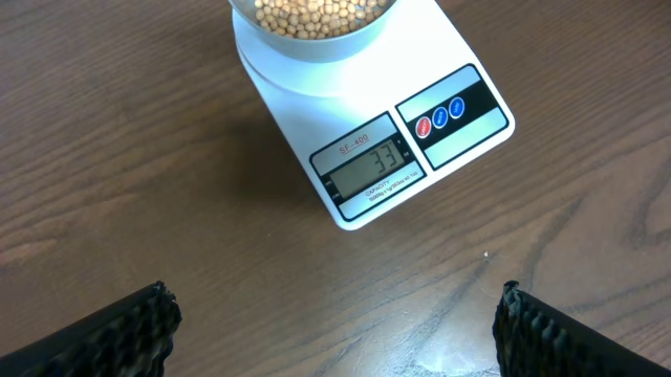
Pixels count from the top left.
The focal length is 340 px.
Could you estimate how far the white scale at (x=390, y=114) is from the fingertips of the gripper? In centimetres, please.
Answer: The white scale is 17.9 cm away.
